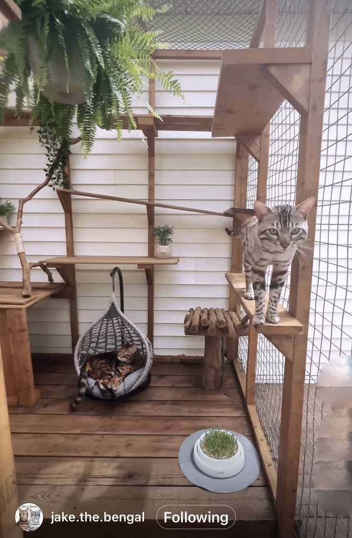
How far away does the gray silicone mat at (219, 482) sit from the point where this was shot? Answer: Around 1.47 metres
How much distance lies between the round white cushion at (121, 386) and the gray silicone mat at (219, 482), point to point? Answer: Around 0.75 metres
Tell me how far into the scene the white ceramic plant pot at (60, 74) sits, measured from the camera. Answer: Around 1.00 metres
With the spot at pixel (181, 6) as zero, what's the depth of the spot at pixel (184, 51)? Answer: Around 0.29 metres
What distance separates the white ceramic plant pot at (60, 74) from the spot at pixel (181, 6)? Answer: Around 1.21 metres
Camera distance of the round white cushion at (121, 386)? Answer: Around 1.94 metres
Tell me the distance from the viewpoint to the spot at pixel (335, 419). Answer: Around 0.84 metres
